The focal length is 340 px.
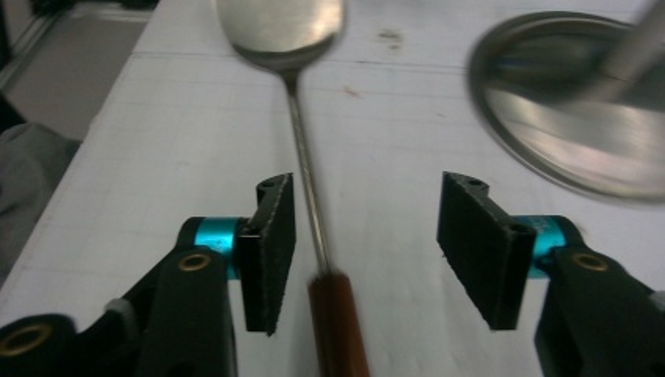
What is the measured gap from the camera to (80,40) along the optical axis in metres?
1.113

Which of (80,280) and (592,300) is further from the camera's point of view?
(80,280)

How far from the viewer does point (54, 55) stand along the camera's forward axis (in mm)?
1080

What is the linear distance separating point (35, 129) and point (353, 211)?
321mm

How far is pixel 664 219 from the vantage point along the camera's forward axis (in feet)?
0.529

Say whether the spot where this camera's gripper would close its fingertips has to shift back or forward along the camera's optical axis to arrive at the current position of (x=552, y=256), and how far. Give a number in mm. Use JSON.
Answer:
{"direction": "back", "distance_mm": 43}

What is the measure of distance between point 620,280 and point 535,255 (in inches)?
0.57

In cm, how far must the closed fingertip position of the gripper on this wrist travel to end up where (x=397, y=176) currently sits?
6.8

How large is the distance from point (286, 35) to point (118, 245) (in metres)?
0.157

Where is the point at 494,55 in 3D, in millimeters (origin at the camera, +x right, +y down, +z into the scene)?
(101, -82, 211)

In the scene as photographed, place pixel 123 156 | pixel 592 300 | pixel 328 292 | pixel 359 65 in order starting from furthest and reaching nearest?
pixel 359 65 → pixel 123 156 → pixel 328 292 → pixel 592 300

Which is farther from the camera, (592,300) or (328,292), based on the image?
(328,292)

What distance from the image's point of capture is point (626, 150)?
17.4cm

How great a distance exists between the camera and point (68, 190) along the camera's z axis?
0.572 feet

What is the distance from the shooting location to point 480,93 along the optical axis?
199mm

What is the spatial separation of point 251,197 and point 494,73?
0.160 m

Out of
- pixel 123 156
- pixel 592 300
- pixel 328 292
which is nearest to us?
pixel 592 300

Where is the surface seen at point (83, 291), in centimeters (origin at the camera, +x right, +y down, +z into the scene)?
(-10.9, 4.5, 14.9)

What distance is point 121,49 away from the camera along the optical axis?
42.80 inches

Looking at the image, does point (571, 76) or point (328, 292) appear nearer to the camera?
point (328, 292)

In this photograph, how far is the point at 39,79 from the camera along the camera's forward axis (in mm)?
1031

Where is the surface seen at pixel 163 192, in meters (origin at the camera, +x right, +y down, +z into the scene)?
(-0.085, 0.002, 0.173)

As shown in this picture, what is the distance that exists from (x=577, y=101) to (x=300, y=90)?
15.8 centimetres

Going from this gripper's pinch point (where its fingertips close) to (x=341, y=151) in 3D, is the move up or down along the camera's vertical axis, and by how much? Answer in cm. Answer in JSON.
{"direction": "up", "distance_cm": 2.6}

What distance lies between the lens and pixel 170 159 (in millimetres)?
183

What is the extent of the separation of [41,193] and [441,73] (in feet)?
1.037

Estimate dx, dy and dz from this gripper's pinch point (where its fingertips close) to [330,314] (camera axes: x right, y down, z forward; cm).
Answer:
(-1.0, 4.6, 2.9)
